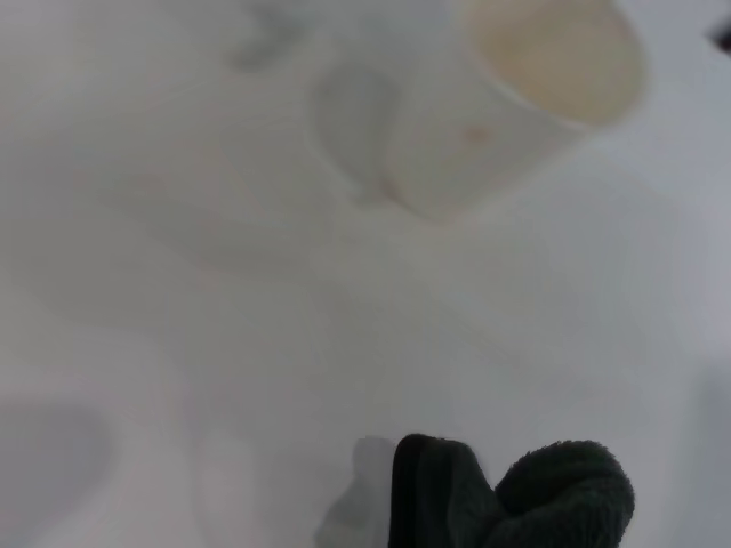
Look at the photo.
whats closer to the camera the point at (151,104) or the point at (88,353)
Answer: The point at (88,353)
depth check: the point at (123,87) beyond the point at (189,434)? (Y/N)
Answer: Y
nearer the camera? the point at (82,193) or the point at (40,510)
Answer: The point at (40,510)
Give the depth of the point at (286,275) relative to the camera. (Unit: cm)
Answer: 25 cm
